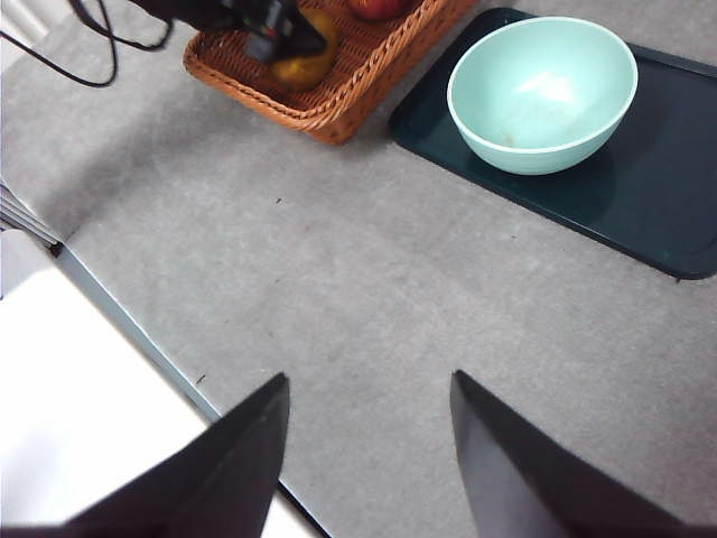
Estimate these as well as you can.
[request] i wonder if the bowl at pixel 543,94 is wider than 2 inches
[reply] Yes.
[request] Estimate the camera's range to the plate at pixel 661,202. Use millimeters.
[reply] 337
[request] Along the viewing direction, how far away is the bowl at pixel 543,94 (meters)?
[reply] 0.395
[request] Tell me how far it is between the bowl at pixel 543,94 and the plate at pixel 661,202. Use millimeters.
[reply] 122
